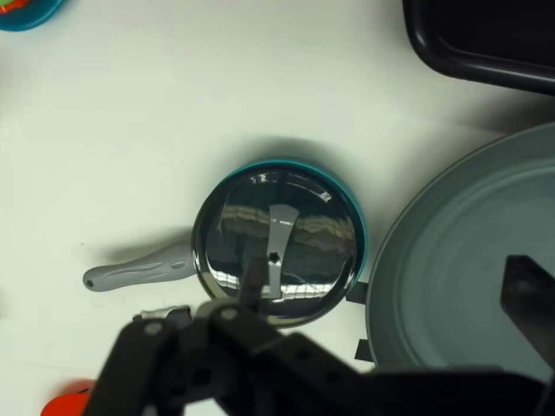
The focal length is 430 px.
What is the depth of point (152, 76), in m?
0.292
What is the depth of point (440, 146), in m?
0.283
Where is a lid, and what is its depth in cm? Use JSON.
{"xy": [278, 215], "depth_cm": 27.7}
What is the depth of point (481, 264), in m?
0.302
